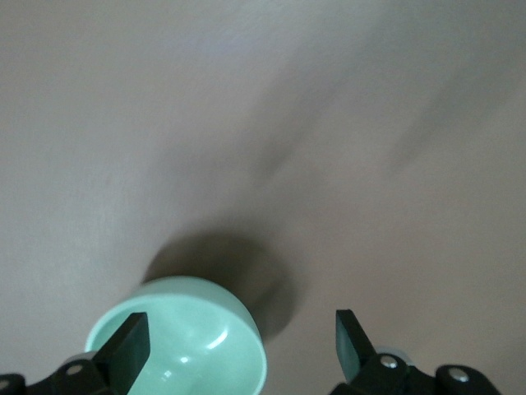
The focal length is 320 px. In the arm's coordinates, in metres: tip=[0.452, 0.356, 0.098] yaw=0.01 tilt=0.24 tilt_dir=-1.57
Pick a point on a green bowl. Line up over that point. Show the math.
Green bowl: pixel (205, 339)
Where the gripper would land: (250, 230)
Gap right in the picture ≈ -0.041 m
Gap up in the picture ≈ -0.099 m
Picture right, in the arm's axes = (cos(yaw), sin(yaw)) = (cos(0.01), sin(0.01)) = (1.000, 0.010)
Picture up, in the arm's axes = (-sin(yaw), cos(yaw)) = (-0.010, 1.000)
Move = gap right * picture right + gap up * picture up = -0.041 * (1.000, 0.010) + (-0.099) * (-0.010, 1.000) = (-0.040, -0.099) m
Target = tip + move = (0.452, 0.356) + (-0.040, -0.099) = (0.412, 0.257) m
Length of the move = sqrt((-0.040)^2 + (-0.099)^2) = 0.107 m
Already lined up (within 0.02 m)? 0.107 >= 0.02, so no
